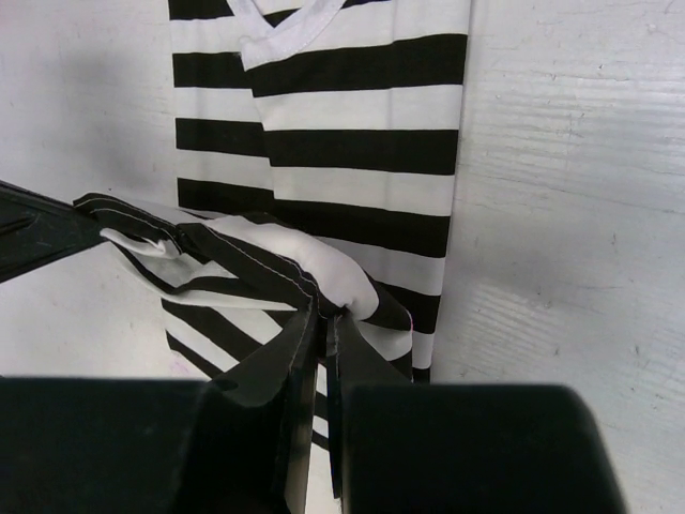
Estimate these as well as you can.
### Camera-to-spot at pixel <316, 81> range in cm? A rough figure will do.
22 cm or so.

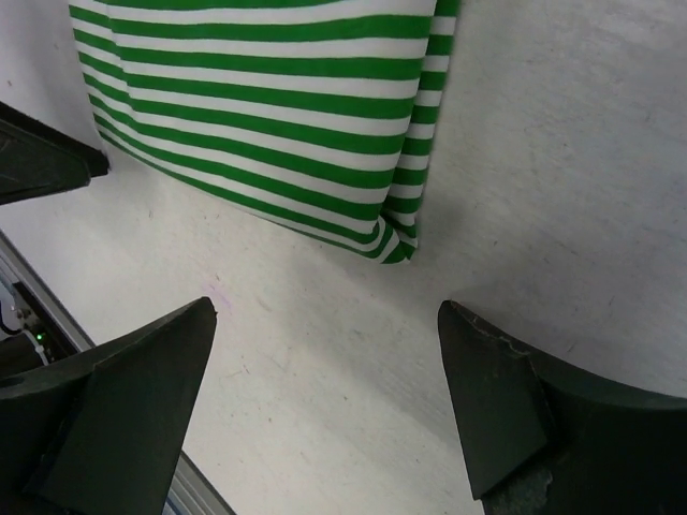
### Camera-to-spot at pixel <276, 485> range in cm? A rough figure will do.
27 cm or so.

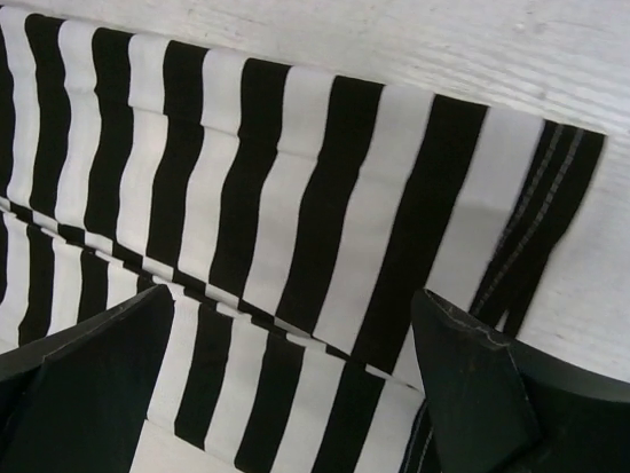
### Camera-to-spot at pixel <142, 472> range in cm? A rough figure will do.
26 cm or so.

